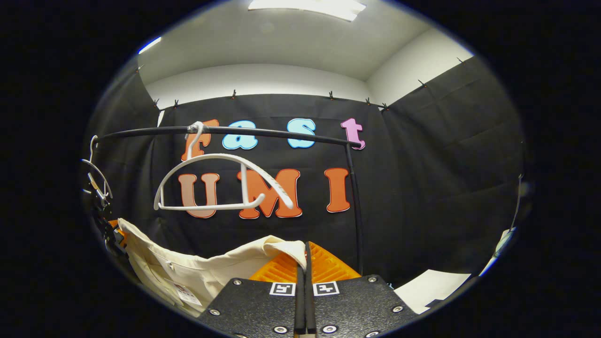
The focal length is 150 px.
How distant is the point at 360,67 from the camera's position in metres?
1.658

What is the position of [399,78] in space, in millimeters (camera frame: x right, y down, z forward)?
(1305, -1416, 1281)

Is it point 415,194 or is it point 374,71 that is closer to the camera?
point 415,194

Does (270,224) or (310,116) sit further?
(310,116)

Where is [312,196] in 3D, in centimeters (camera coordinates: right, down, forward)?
(7.0, 16.9, 90.4)

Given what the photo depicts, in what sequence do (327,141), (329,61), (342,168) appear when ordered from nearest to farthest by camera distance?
(327,141) → (342,168) → (329,61)

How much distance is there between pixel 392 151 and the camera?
3.575 feet

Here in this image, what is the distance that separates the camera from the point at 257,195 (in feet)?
2.764

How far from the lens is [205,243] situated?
2.356 feet

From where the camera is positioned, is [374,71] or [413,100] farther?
[374,71]

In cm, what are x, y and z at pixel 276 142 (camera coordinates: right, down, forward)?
(-16.6, -22.5, 96.3)

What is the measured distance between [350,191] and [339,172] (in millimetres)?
159

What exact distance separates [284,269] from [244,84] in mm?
1997

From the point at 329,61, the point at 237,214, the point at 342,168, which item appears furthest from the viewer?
the point at 329,61

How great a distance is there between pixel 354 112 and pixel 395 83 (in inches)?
45.96

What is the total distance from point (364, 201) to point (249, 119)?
1023 mm

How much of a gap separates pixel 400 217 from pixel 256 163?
1161mm

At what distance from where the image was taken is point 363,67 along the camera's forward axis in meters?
1.647

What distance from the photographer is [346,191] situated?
37.48 inches

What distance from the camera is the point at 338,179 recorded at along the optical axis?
0.964 metres

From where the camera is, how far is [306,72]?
1722 mm

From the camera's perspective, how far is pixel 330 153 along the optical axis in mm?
1008

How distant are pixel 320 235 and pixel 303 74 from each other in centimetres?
218.5
